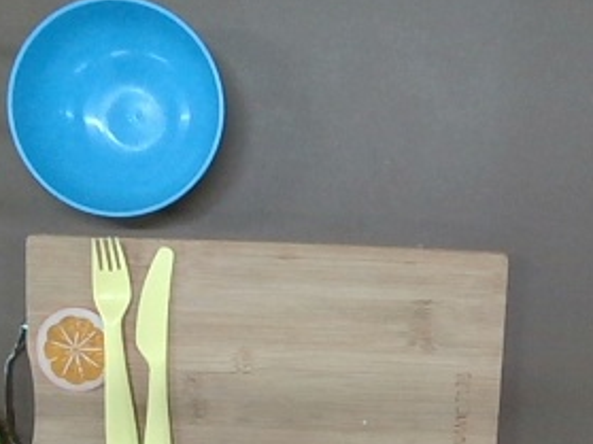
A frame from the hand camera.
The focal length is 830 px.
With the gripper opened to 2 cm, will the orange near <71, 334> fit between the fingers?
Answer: No
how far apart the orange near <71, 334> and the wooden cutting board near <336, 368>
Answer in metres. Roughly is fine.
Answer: 0.18 m
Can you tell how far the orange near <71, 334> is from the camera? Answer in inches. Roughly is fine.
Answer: 22 in
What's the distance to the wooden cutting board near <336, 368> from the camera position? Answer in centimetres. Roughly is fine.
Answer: 57 cm
